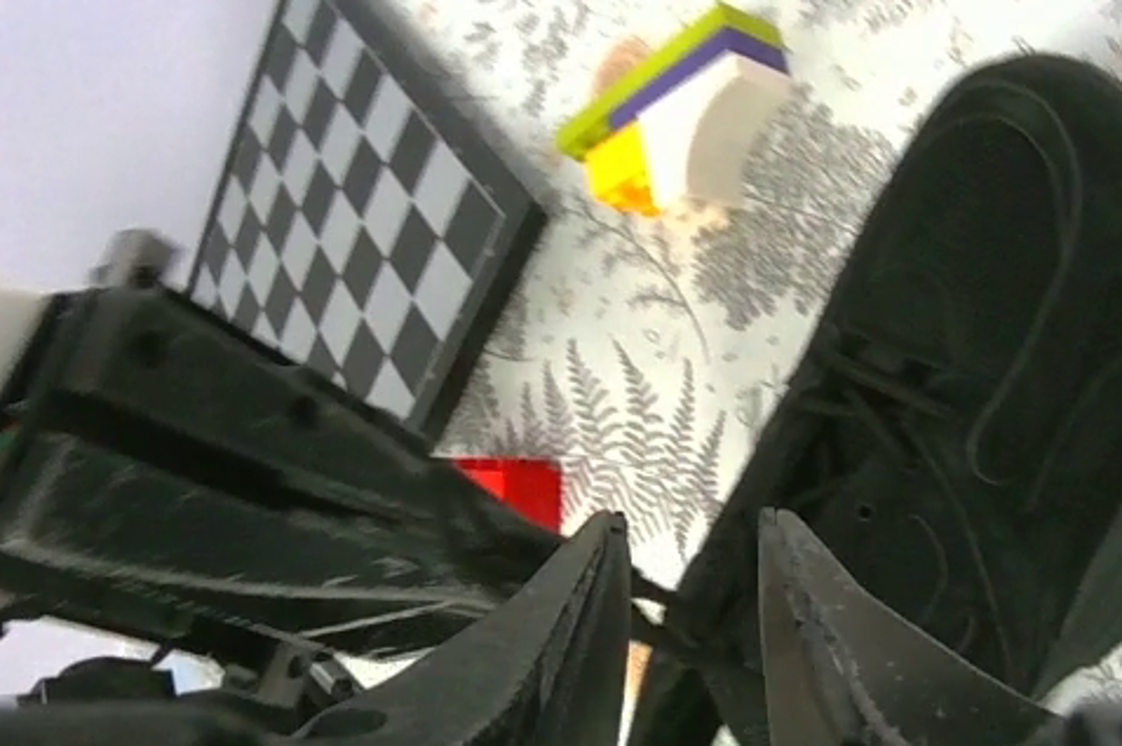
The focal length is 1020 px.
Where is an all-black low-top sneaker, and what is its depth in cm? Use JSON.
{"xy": [996, 435], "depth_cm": 23.6}
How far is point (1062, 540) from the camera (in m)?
0.24
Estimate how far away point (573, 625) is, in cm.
9.9
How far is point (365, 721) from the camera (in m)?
0.07
